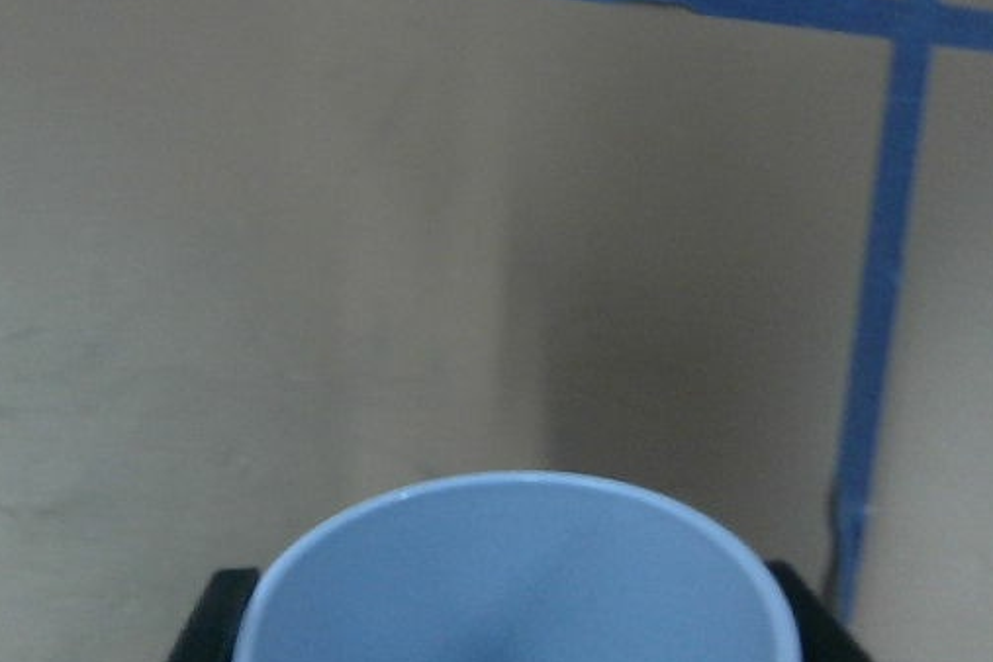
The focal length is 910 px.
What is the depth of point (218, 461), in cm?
22.5
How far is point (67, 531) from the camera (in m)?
0.225
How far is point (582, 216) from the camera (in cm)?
22.2
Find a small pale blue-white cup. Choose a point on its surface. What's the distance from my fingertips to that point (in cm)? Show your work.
Where the fingertips would meet: at (496, 596), depth ≈ 16.0 cm
Small pale blue-white cup: at (492, 604), depth ≈ 16.7 cm
Forward = object depth - fingertip depth = 16.7 - 16.0 = 0.7 cm
Right of the fingertips ≈ 0.0 cm
Down from the fingertips ≈ 0.4 cm
Total distance = √(forward² + right² + down²) = √(0.7² + 0.0² + 0.4²) = 0.8 cm
